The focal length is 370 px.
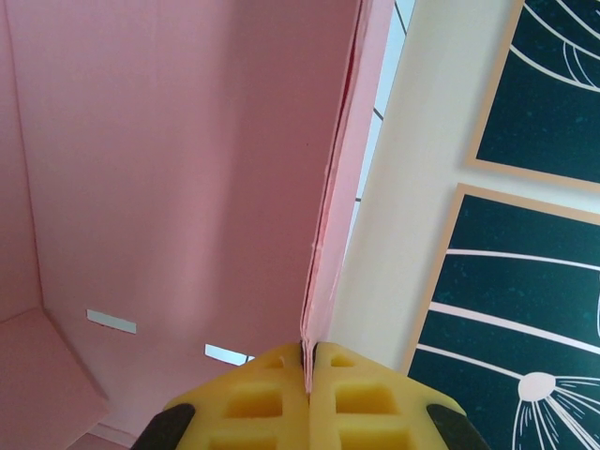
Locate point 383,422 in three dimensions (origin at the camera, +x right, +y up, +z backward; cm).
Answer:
(1.4, -3.1, -5.9)

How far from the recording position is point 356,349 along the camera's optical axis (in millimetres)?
501

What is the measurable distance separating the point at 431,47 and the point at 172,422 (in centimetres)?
50.3

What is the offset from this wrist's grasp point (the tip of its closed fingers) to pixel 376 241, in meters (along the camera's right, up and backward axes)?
(0.098, 0.018, -0.392)

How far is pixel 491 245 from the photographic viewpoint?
17.08 inches

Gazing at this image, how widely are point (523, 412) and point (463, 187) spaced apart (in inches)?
10.65

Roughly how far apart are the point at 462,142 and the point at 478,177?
47 millimetres

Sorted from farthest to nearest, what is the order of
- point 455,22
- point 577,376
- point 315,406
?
point 455,22, point 577,376, point 315,406

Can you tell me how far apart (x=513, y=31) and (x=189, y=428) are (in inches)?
20.28

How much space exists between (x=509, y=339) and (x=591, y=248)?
0.435ft

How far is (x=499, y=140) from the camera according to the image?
0.428 metres

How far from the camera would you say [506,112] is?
42.4 centimetres

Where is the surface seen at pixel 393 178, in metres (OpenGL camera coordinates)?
(0.120, 0.065, -0.474)

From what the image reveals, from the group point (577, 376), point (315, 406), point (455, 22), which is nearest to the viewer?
point (315, 406)

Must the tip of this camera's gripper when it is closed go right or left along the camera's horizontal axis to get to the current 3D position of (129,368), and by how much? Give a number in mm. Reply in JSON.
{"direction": "left", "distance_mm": 84}

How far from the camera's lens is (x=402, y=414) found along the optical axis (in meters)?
0.060

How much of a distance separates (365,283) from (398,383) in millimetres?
431

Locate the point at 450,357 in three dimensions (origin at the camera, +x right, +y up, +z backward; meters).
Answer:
(0.186, -0.159, -0.455)

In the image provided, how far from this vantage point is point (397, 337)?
1.574 ft

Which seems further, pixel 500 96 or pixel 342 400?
pixel 500 96

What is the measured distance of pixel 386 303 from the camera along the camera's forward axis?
1.586 feet

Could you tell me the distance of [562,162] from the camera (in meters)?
0.404

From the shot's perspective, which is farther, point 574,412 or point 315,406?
point 574,412

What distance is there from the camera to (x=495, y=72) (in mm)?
427

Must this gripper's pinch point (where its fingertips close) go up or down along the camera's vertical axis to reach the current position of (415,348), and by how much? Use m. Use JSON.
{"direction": "down", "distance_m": 0.118}

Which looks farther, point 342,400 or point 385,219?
point 385,219

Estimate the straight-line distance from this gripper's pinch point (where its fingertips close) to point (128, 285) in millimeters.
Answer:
110
